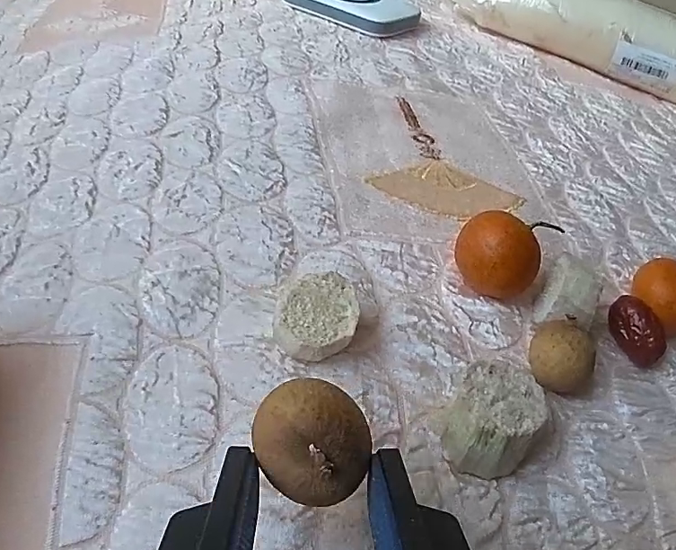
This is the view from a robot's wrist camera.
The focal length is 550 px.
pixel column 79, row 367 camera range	0.160 m
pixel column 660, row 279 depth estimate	0.199 m
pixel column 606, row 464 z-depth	0.162 m
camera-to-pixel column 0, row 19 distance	0.358 m
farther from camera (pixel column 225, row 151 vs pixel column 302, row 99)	pixel column 302, row 99
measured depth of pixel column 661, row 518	0.150 m
